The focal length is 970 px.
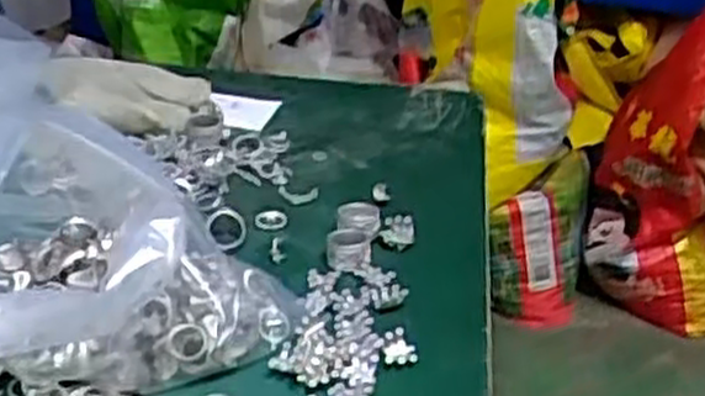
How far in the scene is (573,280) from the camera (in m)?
1.837

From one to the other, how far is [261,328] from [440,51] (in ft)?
3.893

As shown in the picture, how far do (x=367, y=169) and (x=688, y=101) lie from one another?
102.3 cm

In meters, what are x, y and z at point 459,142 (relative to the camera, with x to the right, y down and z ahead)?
(0.085, -0.045, 0.782)

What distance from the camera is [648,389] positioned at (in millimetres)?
1691

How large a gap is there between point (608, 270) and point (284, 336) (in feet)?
4.538

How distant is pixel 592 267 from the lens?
1840mm

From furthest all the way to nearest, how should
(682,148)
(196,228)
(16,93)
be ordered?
1. (682,148)
2. (16,93)
3. (196,228)

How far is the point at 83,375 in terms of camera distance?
1.612 feet

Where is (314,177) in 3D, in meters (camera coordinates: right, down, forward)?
(-0.028, -0.015, 0.715)

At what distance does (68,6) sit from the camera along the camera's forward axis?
206.9 centimetres

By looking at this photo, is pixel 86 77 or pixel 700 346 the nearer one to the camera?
pixel 86 77

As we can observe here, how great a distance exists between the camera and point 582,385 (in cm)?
167.8

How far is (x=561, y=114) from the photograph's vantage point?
167.4 centimetres

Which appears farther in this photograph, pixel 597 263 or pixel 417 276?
pixel 597 263

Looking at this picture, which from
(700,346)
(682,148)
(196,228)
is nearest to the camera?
(196,228)

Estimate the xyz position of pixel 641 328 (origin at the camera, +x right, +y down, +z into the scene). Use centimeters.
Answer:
(53.8, 24.3, 182.8)

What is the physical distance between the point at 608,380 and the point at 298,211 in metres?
1.181

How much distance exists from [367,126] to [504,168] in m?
0.897

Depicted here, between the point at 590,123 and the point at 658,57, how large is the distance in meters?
0.177

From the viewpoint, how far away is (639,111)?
1697 mm

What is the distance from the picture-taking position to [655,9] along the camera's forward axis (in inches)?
70.96

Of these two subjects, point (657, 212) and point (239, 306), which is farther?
point (657, 212)
